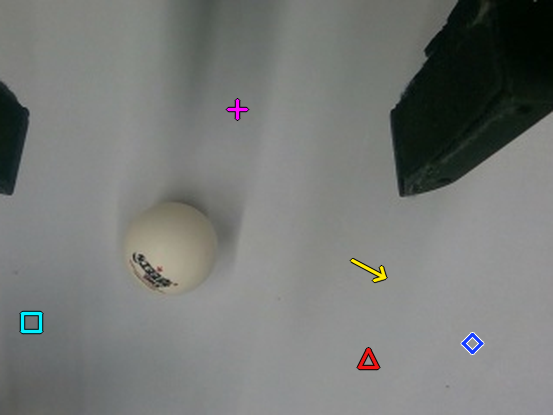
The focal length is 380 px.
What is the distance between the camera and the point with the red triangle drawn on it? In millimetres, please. 231mm.
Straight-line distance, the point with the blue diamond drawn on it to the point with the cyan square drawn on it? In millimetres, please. 256mm.
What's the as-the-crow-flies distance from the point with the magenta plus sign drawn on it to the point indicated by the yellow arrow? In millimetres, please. 119mm.
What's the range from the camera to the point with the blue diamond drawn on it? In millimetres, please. 236mm.
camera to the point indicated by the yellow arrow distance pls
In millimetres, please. 209mm.
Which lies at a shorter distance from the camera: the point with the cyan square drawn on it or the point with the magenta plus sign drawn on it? The point with the magenta plus sign drawn on it.
